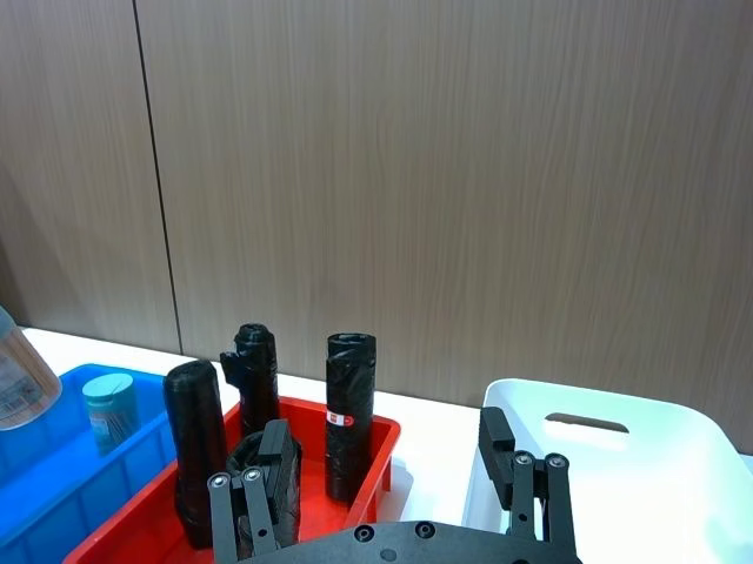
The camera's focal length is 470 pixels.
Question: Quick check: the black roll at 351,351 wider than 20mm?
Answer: Yes

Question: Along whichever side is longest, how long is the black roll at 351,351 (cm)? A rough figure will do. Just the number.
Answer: 16

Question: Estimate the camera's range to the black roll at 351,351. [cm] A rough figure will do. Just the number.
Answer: 42

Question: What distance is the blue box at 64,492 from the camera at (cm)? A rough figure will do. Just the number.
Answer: 37

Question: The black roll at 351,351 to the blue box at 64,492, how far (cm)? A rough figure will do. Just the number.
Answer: 26

